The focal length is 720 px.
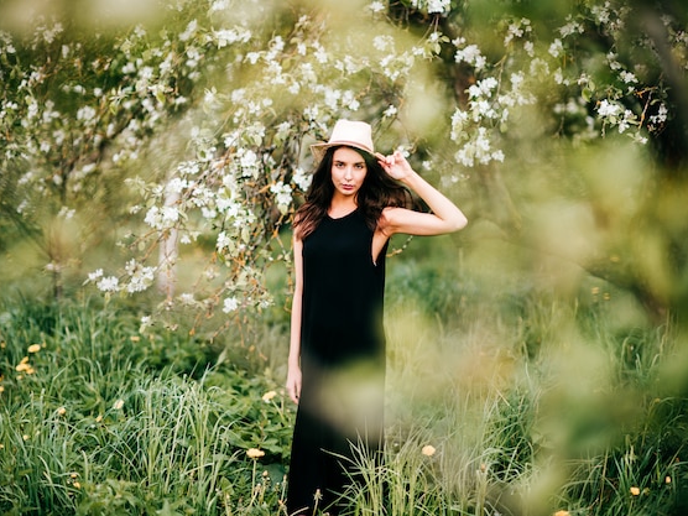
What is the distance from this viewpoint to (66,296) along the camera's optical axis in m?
4.93

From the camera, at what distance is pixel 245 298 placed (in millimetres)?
3636

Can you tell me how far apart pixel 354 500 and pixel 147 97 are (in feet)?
7.84

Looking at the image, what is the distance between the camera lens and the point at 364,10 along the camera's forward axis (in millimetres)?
3452

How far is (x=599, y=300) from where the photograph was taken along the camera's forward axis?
15.3 ft

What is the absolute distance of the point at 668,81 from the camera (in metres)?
3.19

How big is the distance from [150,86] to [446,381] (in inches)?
79.3

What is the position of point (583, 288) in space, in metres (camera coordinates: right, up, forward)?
(1.63, -0.21, 4.90)

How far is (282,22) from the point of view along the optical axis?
3.64 m

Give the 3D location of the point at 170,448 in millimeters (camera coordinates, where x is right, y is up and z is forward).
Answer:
(-746, -818, 3124)

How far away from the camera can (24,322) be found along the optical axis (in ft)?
14.8

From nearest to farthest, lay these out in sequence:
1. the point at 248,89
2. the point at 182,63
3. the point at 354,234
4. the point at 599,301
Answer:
the point at 354,234 < the point at 248,89 < the point at 182,63 < the point at 599,301

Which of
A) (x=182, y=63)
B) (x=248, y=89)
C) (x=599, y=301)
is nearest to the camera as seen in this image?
(x=248, y=89)

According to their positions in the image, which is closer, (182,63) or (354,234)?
(354,234)

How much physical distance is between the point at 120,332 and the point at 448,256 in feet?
9.24

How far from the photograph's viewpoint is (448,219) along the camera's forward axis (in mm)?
2657

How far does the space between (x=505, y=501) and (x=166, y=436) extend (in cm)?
146

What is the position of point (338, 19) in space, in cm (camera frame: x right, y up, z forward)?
(-3, 112, 341)

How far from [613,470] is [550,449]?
0.87ft

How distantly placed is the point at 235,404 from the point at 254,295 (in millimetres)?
690

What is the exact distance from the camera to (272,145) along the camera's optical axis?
11.4 ft

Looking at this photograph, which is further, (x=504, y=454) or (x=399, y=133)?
(x=399, y=133)

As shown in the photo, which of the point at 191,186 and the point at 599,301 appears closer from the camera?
the point at 191,186
